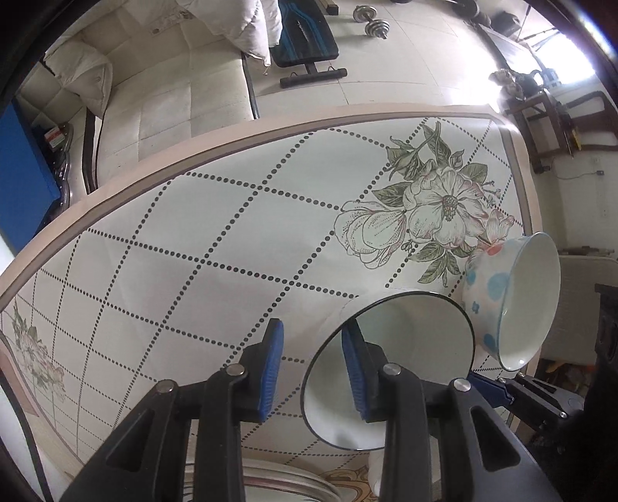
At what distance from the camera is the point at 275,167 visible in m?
0.147

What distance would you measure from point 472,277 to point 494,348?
6.2cm

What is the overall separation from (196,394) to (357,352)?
0.205 ft

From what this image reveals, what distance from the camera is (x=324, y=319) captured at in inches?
6.45

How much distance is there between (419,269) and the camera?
0.557ft

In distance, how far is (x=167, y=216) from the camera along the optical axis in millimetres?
141

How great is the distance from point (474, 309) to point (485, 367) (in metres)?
0.123

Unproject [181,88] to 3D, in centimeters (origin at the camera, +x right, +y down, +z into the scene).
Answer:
(-30.1, -40.7, 37.8)

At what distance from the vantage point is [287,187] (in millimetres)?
150

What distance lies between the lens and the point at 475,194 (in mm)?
171

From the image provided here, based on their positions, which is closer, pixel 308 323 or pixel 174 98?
pixel 308 323

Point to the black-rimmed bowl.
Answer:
[402,359]

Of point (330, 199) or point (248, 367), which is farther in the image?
point (330, 199)

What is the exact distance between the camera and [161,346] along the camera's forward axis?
150 millimetres

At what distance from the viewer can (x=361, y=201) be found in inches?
6.22

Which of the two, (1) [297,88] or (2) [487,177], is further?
(1) [297,88]

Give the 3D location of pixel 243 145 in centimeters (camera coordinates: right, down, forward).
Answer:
(-4.7, -8.2, 14.6)

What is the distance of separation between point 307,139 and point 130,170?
148 mm
